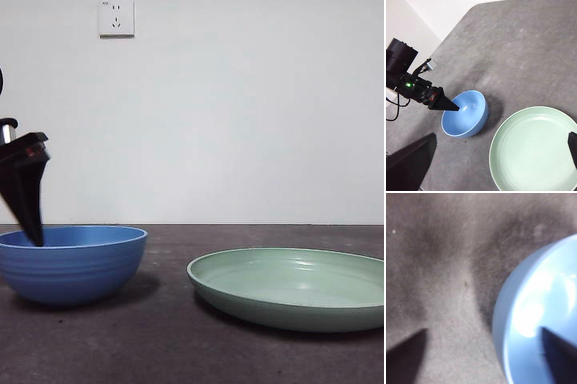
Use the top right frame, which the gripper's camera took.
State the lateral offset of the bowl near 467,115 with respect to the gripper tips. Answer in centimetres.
10.1 centimetres to the left
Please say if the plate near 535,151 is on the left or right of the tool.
Right
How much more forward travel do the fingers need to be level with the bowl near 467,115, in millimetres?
360 millimetres
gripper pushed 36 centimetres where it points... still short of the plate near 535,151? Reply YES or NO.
NO
